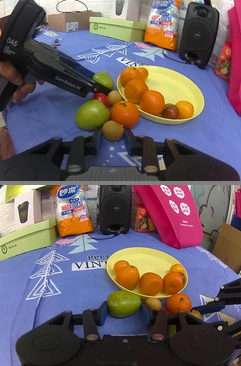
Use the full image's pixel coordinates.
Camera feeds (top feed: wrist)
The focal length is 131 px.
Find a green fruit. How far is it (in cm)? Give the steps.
Location: (104, 78)
Opposite edges: (95, 74), (114, 83)
Span in pixels = √((114 − 95)² + (83 − 74)²) = 21 px
True span ≈ 3.8 cm
Depth = focal length × true span / span in pixels = 131 × 3.8 / 21 = 23.7 cm
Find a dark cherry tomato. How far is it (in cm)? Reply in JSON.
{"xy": [170, 112], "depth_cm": 18.1}
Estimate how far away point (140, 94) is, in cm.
21.1
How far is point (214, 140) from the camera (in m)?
0.16
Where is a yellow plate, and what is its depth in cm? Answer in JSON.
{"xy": [181, 81], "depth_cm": 28.7}
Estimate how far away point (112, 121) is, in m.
0.16
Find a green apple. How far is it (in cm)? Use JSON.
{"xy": [92, 116], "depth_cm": 15.9}
